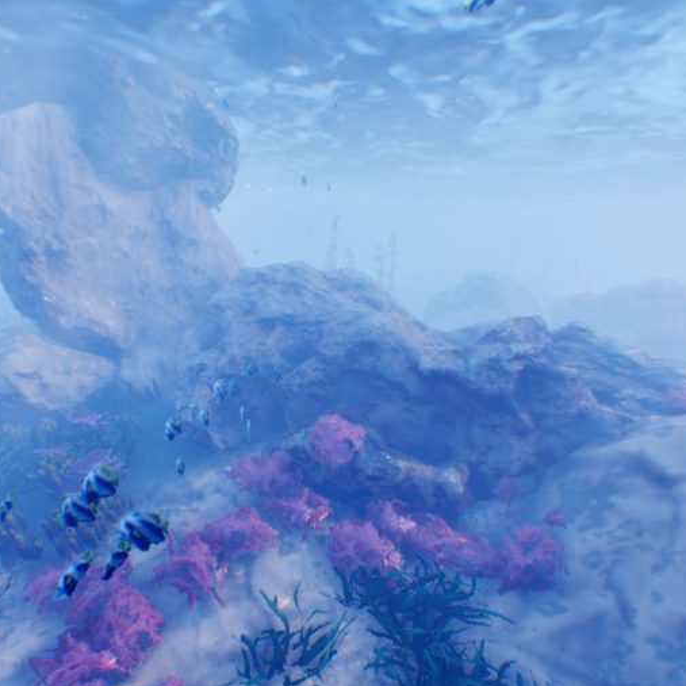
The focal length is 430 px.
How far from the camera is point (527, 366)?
10.5 meters

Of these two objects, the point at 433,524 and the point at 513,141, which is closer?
the point at 433,524

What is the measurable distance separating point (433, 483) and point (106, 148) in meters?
16.0

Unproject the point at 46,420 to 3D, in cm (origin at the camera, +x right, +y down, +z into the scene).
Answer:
(-880, 232, 1212)

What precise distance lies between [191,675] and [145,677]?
662 mm

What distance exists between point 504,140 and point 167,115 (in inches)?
820

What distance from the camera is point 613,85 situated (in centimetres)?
1971

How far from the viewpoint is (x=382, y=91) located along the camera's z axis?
788 inches

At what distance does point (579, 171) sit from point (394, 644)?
139 ft

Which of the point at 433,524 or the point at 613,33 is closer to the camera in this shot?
the point at 433,524

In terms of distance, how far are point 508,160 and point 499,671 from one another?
35.6 metres

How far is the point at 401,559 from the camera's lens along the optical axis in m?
7.88

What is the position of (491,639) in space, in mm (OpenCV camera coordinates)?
(2465, 4967, 7012)

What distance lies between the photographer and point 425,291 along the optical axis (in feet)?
143

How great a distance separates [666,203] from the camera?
64.0m

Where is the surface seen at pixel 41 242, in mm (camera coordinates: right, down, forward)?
(-9226, -3001, 12894)

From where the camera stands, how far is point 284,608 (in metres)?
7.10

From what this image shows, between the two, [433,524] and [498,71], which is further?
[498,71]

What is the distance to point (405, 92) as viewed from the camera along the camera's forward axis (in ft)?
66.3

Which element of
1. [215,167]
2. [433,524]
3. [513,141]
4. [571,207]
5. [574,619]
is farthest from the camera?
[571,207]

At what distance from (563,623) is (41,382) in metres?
14.3

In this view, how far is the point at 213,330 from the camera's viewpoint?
14193 mm

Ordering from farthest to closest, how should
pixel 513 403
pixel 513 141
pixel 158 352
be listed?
pixel 513 141 > pixel 158 352 > pixel 513 403
